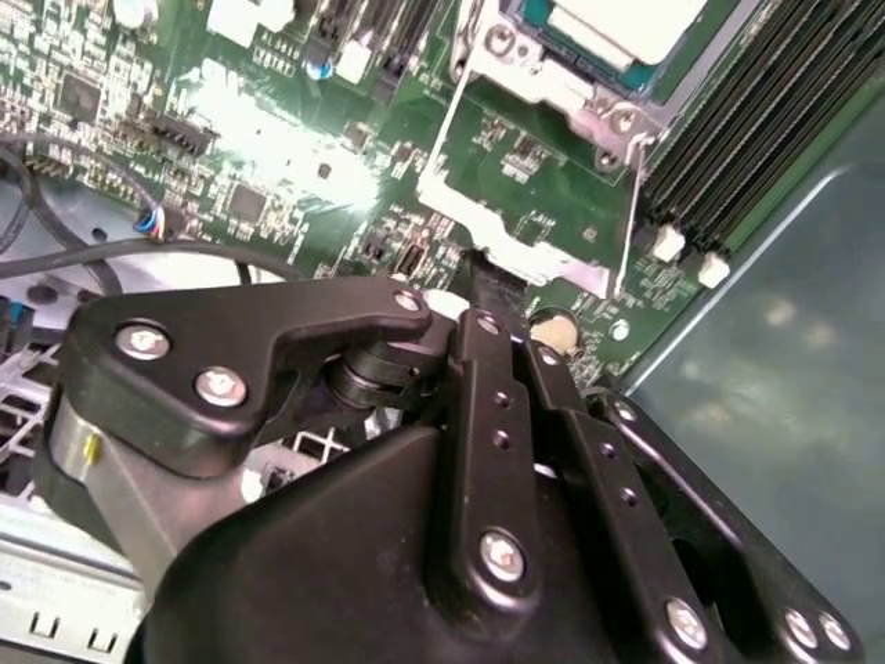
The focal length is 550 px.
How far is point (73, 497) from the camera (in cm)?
7.6
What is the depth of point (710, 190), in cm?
18.6
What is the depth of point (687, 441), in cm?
18.8
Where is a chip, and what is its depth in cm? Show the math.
Position in the image: (78, 97)
Opposite edges: (70, 117), (86, 83)
Apparent size = √((86 - 70)² + (117 - 83)²) = 38 px
Real size ≈ 1.2 cm
Distance = focal length · real size / apparent size = 550 · 1.2 / 38 = 17.4 cm
